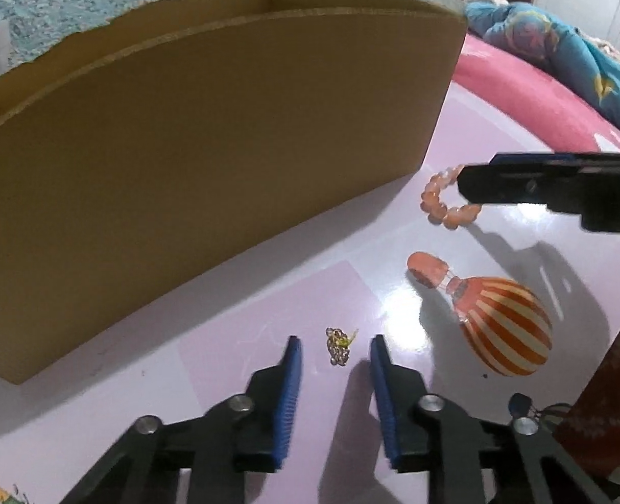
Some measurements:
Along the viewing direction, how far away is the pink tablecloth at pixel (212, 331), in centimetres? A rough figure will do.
13
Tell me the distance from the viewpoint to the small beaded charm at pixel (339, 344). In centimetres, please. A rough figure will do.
13
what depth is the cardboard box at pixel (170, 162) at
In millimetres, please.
91
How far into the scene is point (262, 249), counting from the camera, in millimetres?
158
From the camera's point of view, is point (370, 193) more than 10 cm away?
yes
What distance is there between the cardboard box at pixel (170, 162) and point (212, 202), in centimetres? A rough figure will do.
3
